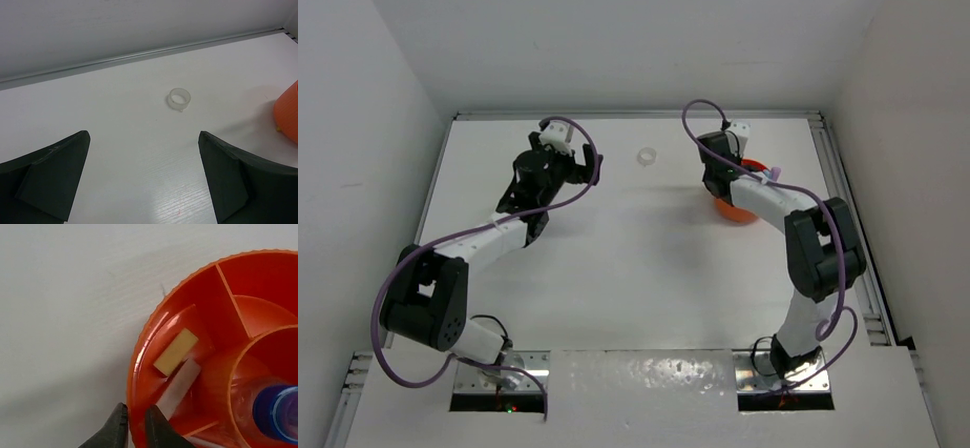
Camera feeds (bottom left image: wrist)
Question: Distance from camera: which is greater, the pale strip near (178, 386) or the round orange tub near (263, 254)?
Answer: The pale strip.

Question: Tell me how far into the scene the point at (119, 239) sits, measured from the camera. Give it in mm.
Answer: 264 millimetres.

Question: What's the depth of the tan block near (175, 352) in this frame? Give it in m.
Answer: 0.193 metres.

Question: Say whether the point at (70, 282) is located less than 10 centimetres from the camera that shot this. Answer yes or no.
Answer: No.

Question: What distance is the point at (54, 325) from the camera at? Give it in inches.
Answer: 9.8 inches.

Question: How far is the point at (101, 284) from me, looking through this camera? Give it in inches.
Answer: 10.1 inches.

